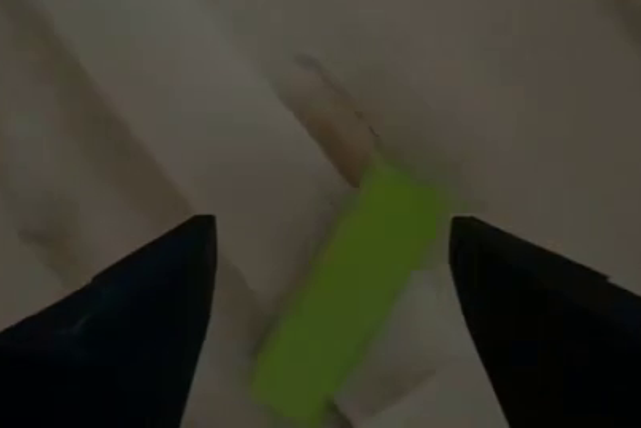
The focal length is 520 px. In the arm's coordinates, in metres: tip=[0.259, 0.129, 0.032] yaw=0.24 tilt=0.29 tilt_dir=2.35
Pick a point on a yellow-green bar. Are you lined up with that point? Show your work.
Yellow-green bar: pixel (350, 287)
Going straight down, the gripper lands at: (346, 193)
Offset right in the image ≈ 0.002 m
Offset up in the image ≈ -0.024 m
Image right, in the arm's axes = (cos(yaw), sin(yaw)) = (cos(0.24), sin(0.24)) = (0.971, 0.238)
Image up, in the arm's axes = (-sin(yaw), cos(yaw)) = (-0.238, 0.971)
Move = offset right × image right + offset up × image up = 0.002 × (0.971, 0.238) + (-0.024) × (-0.238, 0.971) = (0.008, -0.023) m
Target = tip + move = (0.259, 0.129) + (0.008, -0.023) = (0.267, 0.106) m
Distance to move = √(0.008² + (-0.023)²) = 0.024 m
Lined up (within 0.02 m)? 0.024 ≥ 0.02, so no
